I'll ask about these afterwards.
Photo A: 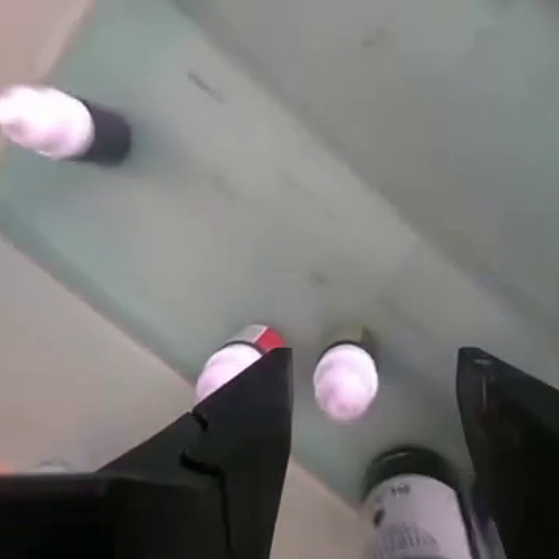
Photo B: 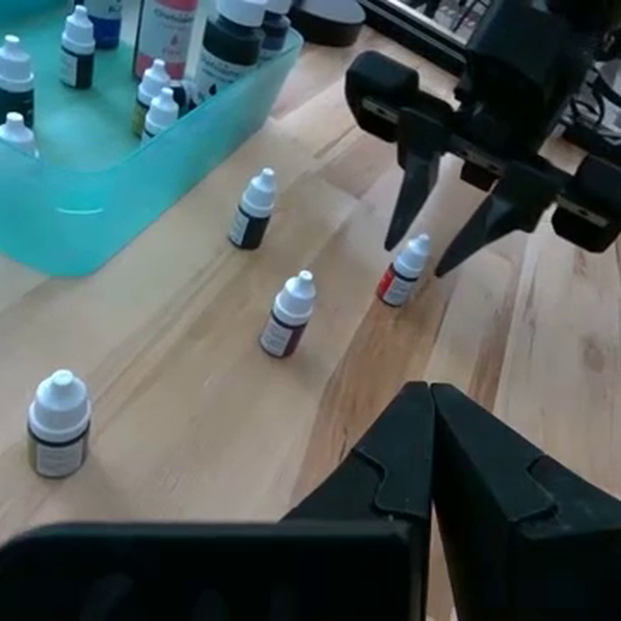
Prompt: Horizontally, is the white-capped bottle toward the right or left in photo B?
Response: right

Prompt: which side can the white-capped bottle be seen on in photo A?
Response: left

